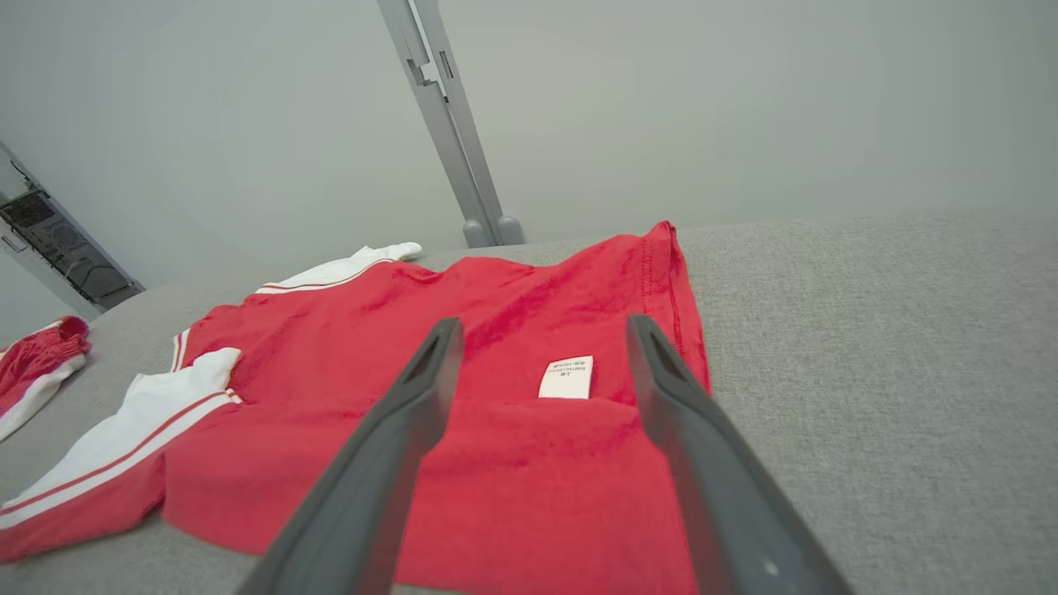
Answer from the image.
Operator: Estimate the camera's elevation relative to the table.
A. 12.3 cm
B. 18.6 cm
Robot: B
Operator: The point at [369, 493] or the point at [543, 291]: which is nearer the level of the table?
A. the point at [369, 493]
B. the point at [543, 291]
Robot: B
